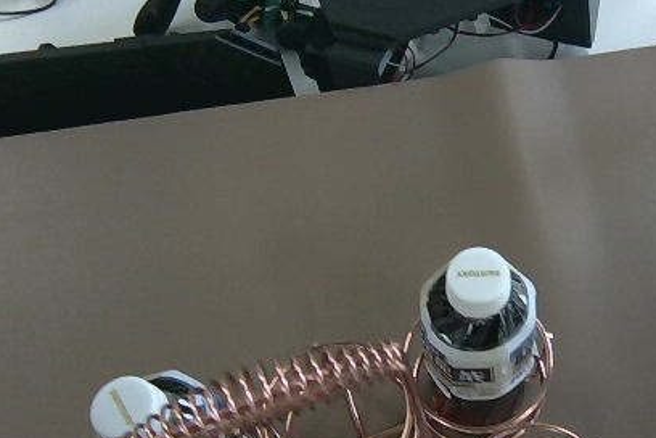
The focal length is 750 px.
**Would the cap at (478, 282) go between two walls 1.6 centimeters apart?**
Nope.

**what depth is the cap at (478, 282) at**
37.7 centimeters.

